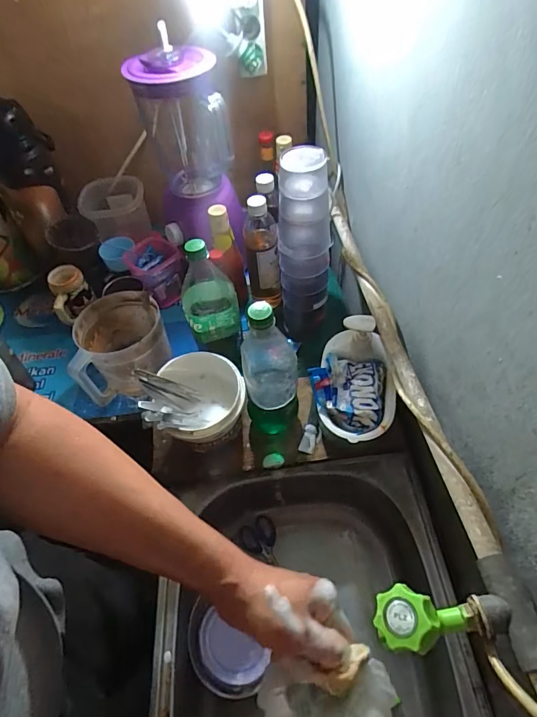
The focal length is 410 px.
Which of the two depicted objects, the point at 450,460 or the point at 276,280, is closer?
the point at 450,460

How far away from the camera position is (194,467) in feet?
2.12

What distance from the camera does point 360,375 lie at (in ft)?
2.11

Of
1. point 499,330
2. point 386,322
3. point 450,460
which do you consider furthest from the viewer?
point 386,322

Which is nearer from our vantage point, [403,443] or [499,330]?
[499,330]

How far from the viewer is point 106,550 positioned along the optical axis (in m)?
0.35

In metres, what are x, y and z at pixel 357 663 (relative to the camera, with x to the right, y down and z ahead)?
(0.072, 0.248, 0.332)

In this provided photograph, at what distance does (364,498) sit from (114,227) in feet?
2.84

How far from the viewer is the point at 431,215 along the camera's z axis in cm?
49.3

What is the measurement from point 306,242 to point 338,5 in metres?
0.46

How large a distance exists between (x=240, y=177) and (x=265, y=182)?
14.27 inches

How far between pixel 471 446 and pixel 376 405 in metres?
0.15

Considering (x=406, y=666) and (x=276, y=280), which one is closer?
(x=406, y=666)

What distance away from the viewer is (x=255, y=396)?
0.57 metres

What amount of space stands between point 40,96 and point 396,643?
3.841 ft

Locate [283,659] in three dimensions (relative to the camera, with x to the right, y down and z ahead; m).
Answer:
(0.012, 0.244, 0.331)

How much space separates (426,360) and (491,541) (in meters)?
0.25

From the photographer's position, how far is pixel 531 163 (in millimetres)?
320

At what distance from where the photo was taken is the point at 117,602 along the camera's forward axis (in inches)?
25.71

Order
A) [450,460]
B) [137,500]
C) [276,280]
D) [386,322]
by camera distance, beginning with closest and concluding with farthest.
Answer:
[137,500]
[450,460]
[386,322]
[276,280]

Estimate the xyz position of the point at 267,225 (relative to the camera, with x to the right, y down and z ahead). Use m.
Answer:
(-0.002, -0.244, 0.749)

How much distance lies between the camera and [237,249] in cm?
78.9

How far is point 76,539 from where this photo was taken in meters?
0.35
